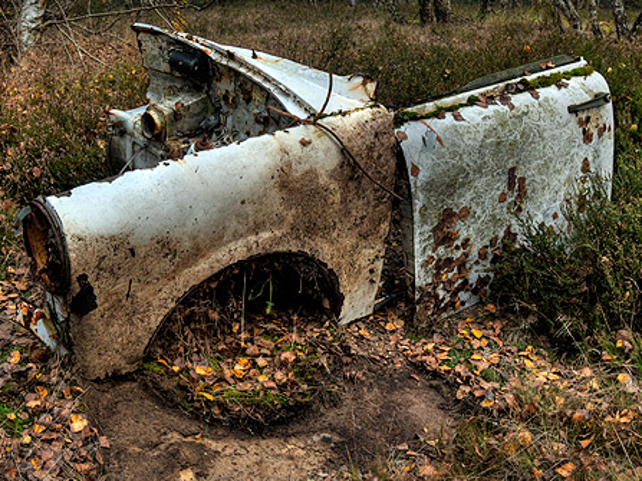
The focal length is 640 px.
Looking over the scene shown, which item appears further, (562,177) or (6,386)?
(562,177)

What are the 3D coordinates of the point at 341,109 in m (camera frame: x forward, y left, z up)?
(3.18, -0.10, 0.66)

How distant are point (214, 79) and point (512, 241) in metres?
2.08

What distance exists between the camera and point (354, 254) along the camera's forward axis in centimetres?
332

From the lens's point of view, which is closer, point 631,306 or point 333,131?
point 333,131

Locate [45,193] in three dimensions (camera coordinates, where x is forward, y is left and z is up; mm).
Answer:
(5160, 2235, 385)

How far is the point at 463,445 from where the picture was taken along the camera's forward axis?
2.82m

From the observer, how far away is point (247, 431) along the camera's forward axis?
117 inches

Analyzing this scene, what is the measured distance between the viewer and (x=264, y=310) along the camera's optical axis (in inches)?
141

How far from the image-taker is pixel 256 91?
3.64m

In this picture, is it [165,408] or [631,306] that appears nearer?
[165,408]

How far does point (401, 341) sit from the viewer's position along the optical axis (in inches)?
141

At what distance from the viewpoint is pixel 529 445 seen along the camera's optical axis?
2.75 m

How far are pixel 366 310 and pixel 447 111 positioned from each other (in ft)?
3.85

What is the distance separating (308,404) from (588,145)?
2429 millimetres

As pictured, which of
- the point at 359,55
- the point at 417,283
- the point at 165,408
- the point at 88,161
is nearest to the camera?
the point at 165,408

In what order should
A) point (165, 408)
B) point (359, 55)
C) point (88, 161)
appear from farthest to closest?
point (359, 55)
point (88, 161)
point (165, 408)

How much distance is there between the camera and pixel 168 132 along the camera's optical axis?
403 centimetres

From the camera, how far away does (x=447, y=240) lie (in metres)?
3.49

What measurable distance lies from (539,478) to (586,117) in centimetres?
236

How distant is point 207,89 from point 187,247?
171 centimetres

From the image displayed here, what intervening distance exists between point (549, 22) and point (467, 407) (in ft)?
28.7

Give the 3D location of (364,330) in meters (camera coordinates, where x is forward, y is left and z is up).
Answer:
(3.57, -0.24, -0.50)
